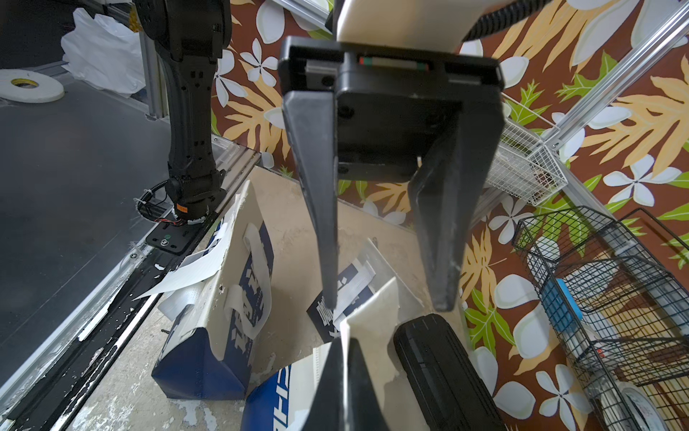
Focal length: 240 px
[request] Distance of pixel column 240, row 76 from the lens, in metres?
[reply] About 0.639m.
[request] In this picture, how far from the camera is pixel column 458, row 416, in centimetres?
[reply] About 44.2cm.
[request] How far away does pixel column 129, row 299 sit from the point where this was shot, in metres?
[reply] About 0.415m.
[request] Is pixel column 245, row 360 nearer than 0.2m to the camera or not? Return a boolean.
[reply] False
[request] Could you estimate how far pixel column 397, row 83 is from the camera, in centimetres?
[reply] About 9.9cm.
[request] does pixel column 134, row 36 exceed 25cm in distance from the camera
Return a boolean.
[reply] True
